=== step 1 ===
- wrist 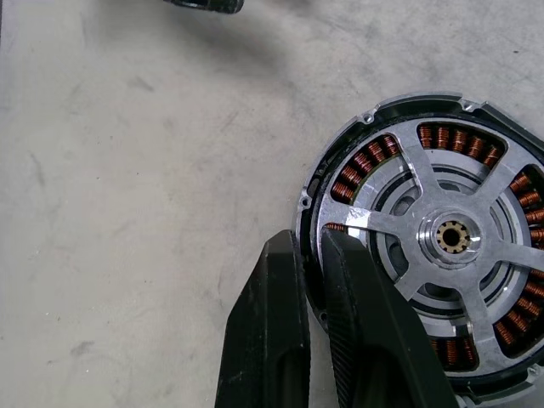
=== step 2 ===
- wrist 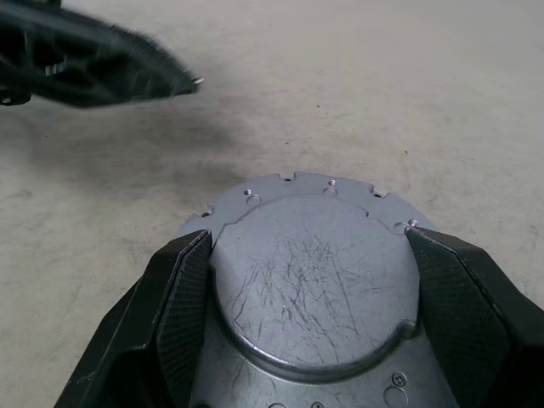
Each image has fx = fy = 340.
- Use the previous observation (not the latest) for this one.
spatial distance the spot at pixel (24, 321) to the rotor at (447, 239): 5.8 in
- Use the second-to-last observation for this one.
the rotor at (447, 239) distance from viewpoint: 3.8 in
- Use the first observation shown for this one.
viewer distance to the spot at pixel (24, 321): 4.8 in
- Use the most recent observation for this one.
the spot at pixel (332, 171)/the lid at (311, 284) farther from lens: the spot at pixel (332, 171)
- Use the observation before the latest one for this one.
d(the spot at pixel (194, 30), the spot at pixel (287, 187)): 3.0 in
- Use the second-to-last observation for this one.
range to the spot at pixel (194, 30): 5.4 in
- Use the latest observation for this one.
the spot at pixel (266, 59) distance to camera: 9.6 in
